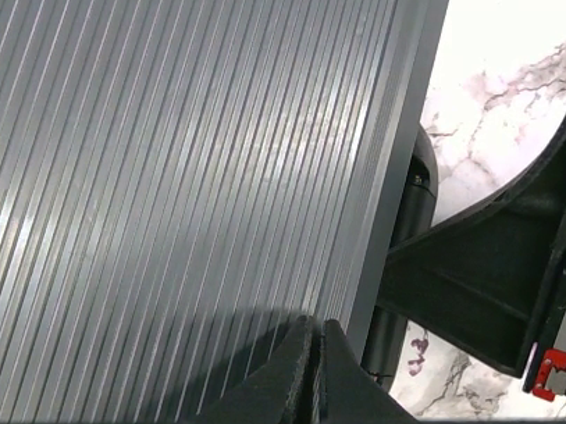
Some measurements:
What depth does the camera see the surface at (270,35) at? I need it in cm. 15.2 centimetres
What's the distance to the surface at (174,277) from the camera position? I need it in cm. 13.9 centimetres
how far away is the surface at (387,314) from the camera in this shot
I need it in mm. 240 millimetres
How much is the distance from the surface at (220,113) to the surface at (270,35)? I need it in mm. 26 millimetres
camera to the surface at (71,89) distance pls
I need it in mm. 137 millimetres
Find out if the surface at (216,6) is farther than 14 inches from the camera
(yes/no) No
